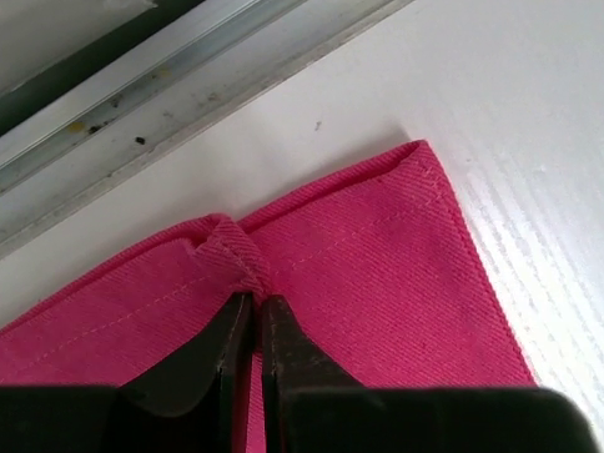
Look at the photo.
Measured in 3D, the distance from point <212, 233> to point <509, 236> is 9.0 cm.
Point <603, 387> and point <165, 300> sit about 14.4 cm from each other.
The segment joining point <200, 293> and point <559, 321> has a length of 11.4 cm.
